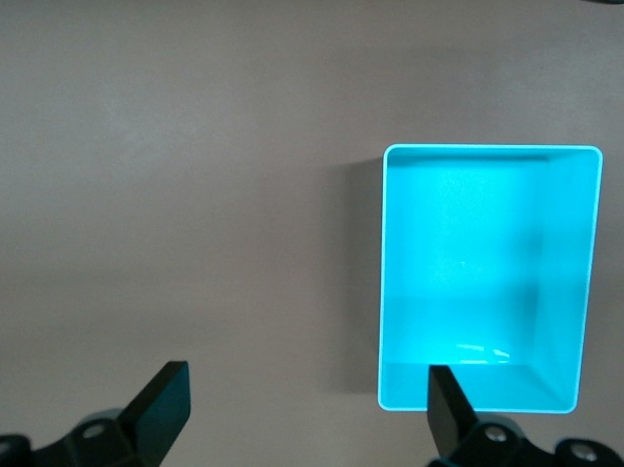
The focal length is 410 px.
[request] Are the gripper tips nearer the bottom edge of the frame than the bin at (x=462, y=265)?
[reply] Yep.
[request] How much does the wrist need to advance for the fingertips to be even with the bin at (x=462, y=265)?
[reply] 39.5 centimetres.
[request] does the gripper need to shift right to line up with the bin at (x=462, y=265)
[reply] Yep.
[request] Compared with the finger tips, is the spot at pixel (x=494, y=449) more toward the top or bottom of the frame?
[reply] Bottom.
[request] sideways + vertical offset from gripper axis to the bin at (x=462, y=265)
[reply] 18.5 centimetres to the right, then 4.5 centimetres down.
